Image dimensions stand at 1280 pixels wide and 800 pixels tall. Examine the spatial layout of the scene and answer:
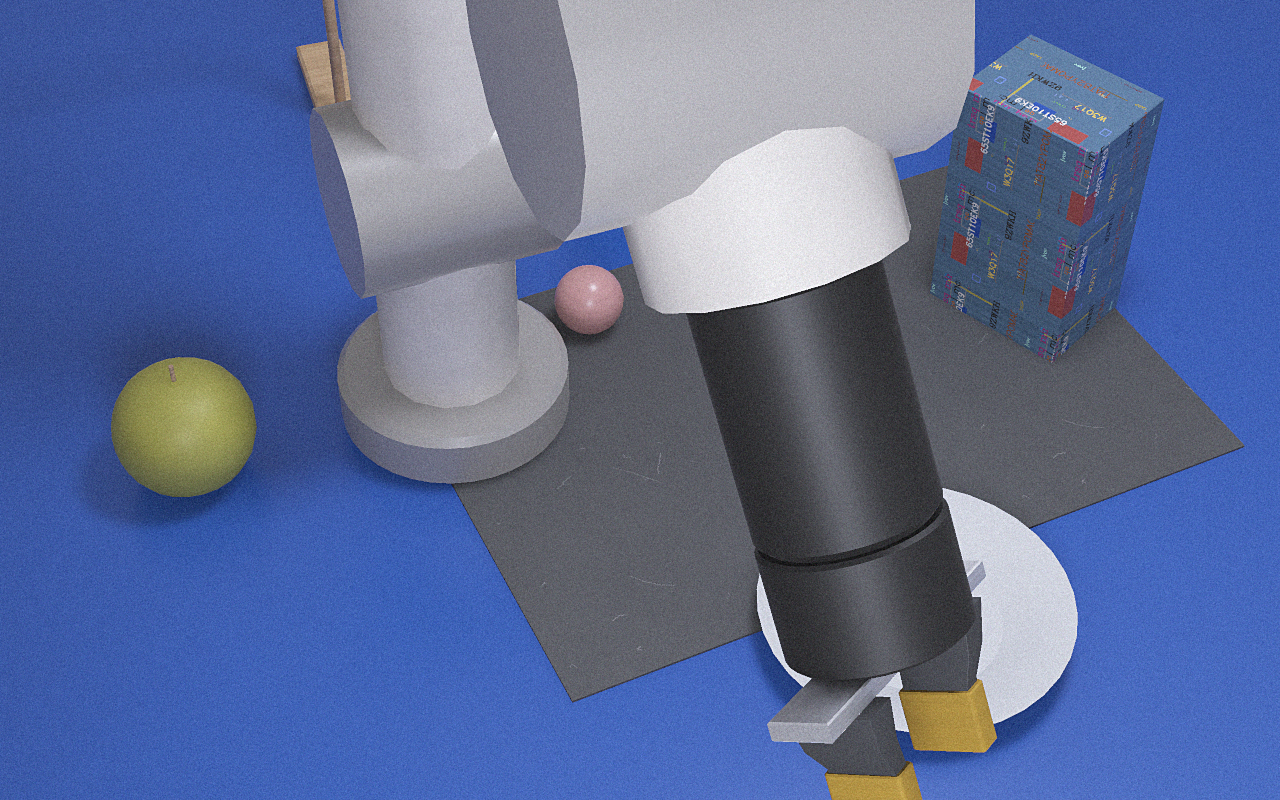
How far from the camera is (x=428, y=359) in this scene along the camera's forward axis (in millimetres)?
1061

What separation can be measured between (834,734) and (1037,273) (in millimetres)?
639

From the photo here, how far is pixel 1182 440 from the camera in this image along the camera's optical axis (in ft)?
3.67

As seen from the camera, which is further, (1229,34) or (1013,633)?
(1229,34)

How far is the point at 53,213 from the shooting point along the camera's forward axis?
1253 millimetres

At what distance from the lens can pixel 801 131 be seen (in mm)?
503

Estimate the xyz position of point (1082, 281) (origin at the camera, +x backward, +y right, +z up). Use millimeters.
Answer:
(-1132, 247, 66)

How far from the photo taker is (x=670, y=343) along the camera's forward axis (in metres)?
1.17

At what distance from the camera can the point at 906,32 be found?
0.50 m

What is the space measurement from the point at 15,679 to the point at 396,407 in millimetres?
238

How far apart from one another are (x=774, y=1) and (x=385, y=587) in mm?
614

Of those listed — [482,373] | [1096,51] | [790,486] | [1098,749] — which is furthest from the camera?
[1096,51]

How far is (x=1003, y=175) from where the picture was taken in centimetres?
110.8

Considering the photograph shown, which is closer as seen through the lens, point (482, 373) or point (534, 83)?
point (534, 83)

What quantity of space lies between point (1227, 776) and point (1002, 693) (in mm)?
112

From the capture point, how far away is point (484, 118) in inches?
38.17

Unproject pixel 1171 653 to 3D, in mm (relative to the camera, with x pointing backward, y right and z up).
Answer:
(-1017, 267, -127)

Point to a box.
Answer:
(1043,195)
